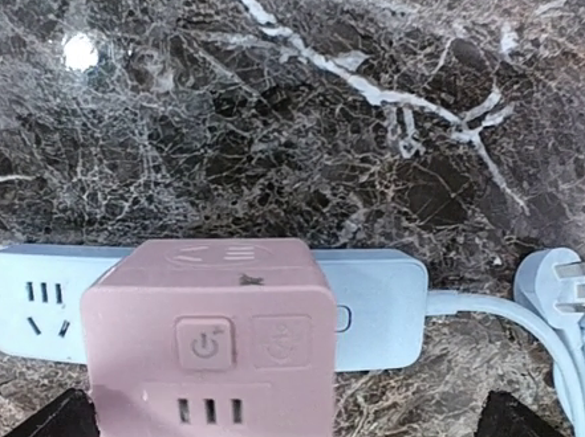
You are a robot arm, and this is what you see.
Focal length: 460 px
Q: camera-relative depth of the pink cube plug at (215, 366) versus the short pale-blue power strip at (372, 306): closer or farther?
A: Closer
Q: If the short pale-blue power strip at (372, 306) stays put, which way does the pink cube plug at (215, 366) go to reach it, right or left?
A: Right
Q: Quick question: up or down in the image to get the gripper closer to the pink cube plug at (215, 366)?
A: Up
